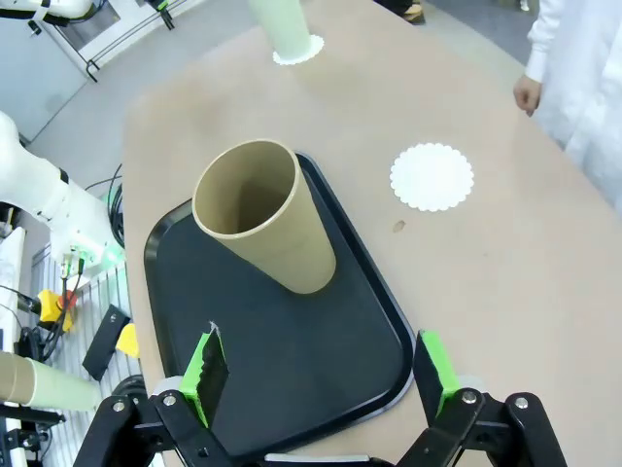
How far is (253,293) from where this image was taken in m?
0.383

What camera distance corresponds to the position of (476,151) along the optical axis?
1.256ft

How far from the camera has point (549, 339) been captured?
0.927 feet

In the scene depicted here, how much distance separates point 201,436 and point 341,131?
421 mm

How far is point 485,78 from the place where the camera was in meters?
0.425

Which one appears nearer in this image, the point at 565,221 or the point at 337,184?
the point at 565,221

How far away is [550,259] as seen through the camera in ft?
1.023

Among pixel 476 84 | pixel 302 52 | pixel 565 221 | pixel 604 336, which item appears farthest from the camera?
pixel 302 52

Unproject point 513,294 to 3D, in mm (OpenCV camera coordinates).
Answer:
(195, 51, 311)

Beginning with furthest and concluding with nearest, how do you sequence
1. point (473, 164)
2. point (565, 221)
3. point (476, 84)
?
point (476, 84), point (473, 164), point (565, 221)

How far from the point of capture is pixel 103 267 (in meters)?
0.664

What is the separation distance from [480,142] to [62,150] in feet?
9.927

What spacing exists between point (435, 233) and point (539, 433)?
0.301 m

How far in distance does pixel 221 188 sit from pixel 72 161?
8.632ft

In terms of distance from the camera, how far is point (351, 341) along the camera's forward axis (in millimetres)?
335

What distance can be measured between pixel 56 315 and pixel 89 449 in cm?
73.0

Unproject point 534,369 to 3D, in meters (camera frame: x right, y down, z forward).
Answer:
(0.207, 0.120, 0.277)

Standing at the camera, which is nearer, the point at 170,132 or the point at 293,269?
the point at 293,269

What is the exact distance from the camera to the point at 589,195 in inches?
12.68

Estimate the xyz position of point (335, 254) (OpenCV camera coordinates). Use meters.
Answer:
(0.020, 0.012, 0.374)

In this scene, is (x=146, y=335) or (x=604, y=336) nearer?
(x=604, y=336)

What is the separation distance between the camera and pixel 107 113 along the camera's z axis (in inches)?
89.05

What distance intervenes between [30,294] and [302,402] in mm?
849
